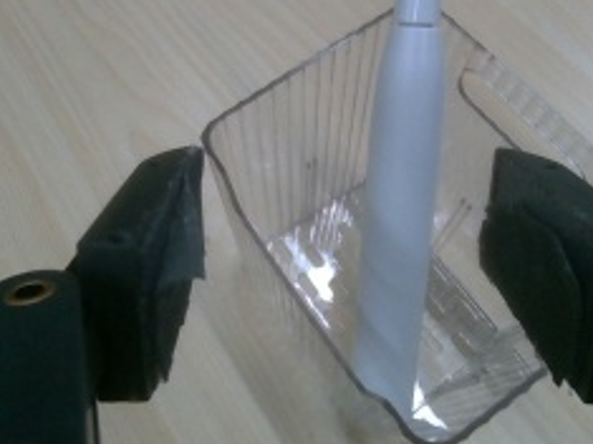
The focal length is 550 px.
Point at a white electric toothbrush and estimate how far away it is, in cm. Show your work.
Pixel: (405, 187)
Endpoints: (372, 132), (440, 137)
Span in the image = √((440 − 372)² + (137 − 132)²) = 68 px
True span ≈ 2.1 cm
Depth = focal length × true span ÷ span in the image = 550 × 2.1 ÷ 68 = 17.0 cm
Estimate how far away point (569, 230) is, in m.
0.076
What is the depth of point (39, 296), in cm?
6.5
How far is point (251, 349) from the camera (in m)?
0.238
